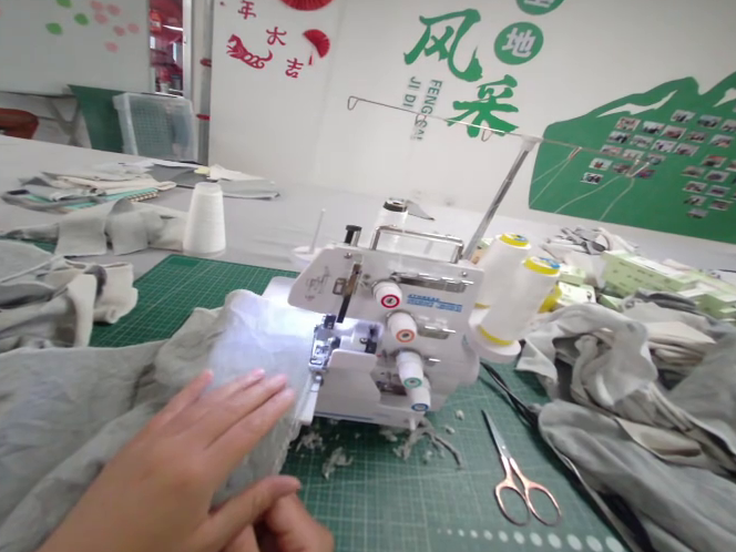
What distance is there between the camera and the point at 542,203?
3.25 m

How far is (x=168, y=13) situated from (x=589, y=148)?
13.024ft

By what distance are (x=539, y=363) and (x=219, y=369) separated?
429mm

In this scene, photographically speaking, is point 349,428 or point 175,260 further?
point 175,260

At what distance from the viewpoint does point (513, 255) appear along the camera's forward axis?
35.9 cm

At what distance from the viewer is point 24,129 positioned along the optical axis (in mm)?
3216

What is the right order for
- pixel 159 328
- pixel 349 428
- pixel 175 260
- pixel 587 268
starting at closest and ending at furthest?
pixel 349 428 < pixel 159 328 < pixel 175 260 < pixel 587 268

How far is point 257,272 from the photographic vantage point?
2.120 feet

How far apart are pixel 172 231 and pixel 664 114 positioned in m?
3.98

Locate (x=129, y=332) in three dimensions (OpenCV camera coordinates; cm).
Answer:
(-30.7, 9.3, 46.2)

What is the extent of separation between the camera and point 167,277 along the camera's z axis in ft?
1.90

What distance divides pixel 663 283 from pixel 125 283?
99.7 cm

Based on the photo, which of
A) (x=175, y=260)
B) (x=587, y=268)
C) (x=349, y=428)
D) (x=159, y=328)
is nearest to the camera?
(x=349, y=428)

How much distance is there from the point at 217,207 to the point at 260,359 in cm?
41.5

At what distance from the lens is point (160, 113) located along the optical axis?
224.6 cm

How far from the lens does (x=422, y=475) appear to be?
37.3cm

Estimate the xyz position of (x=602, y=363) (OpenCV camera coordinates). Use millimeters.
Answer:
(298, 142, 471)

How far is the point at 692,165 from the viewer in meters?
3.26

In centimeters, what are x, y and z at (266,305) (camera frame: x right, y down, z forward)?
(-11.1, 4.0, 38.8)

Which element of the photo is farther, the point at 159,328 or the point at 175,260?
the point at 175,260

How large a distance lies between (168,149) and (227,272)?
2756mm

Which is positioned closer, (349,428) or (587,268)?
(349,428)

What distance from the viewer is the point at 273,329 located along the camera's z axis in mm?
363
